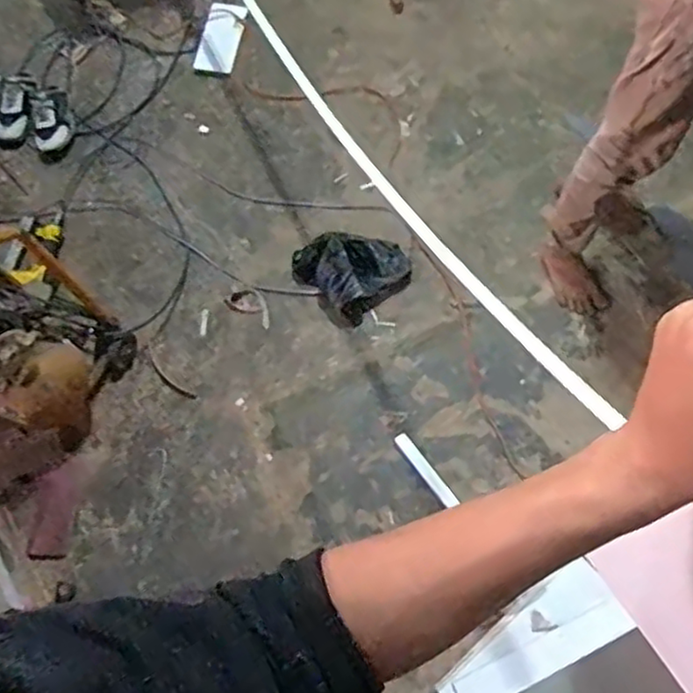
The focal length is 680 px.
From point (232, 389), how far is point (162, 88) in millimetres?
1062

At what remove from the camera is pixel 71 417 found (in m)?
1.672

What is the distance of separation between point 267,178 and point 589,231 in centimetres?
96.3

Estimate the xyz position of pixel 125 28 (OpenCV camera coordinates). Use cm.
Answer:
(-73.8, -106.4, 226.4)

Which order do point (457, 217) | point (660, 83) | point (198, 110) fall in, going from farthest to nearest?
point (198, 110), point (457, 217), point (660, 83)

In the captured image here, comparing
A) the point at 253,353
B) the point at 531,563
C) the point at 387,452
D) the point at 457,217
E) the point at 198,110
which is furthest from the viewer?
the point at 198,110

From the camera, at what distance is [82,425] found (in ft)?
5.481

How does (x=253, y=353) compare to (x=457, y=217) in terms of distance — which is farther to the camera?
(x=457, y=217)

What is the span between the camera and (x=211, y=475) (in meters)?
1.579

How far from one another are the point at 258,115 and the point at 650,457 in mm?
1986

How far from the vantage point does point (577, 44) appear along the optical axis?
2193mm

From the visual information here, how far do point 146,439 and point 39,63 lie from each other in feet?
4.745

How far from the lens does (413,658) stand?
0.385m

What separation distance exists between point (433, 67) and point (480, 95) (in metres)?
0.188

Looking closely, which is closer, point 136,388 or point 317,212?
point 136,388

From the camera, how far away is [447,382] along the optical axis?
1.631 meters

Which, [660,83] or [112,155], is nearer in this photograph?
[660,83]

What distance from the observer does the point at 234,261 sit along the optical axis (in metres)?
1.815

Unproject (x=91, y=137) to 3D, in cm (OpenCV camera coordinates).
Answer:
(-79.0, -64.9, 209.8)

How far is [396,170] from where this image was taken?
6.270 feet

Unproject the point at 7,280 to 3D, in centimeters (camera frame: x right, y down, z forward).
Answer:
(-80.9, -15.8, 161.3)

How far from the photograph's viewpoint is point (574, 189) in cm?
148.2

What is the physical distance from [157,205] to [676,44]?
4.572ft
